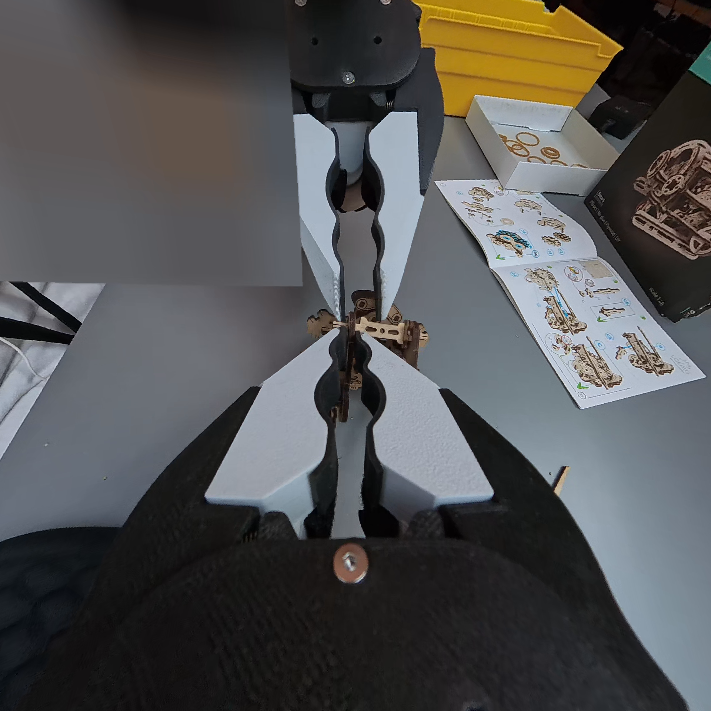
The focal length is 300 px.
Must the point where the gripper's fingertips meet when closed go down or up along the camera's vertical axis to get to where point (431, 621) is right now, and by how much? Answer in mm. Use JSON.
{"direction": "down", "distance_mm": 52}

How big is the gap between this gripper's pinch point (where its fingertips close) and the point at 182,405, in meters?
0.129

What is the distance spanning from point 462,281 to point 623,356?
0.155 m

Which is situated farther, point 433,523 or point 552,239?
point 552,239

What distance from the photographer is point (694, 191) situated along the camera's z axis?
272mm

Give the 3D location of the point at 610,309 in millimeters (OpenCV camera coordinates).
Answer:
(251, -45, 293)

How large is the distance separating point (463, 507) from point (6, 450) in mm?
250

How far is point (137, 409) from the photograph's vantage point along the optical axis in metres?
0.192

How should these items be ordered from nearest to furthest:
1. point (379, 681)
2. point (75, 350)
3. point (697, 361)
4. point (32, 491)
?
point (379, 681) < point (32, 491) < point (75, 350) < point (697, 361)

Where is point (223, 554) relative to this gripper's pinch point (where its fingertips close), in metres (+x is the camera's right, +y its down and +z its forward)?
(-0.021, 0.047, -0.102)

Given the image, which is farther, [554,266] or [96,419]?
[554,266]

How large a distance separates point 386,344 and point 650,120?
0.403 metres

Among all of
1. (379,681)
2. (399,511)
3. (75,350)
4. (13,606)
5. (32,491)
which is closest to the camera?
(379,681)

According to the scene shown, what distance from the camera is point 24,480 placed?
0.543 feet

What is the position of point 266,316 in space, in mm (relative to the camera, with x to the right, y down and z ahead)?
(-72, -32, 241)

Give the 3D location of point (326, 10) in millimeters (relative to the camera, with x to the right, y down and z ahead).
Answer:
(-13, -162, 140)

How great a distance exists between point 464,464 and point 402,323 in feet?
0.322

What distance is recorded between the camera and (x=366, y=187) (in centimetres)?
16.5

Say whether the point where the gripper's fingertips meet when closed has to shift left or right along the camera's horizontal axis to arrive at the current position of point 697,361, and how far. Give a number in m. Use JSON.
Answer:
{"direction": "right", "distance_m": 0.315}

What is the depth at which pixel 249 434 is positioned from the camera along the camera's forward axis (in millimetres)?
79

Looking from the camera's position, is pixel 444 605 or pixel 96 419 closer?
pixel 444 605

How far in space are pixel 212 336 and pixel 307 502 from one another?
190mm

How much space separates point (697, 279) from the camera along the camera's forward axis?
27.0 centimetres

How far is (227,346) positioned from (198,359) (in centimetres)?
2.1

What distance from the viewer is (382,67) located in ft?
0.465

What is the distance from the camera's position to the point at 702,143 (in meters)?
0.266

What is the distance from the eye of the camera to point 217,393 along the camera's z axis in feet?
0.671
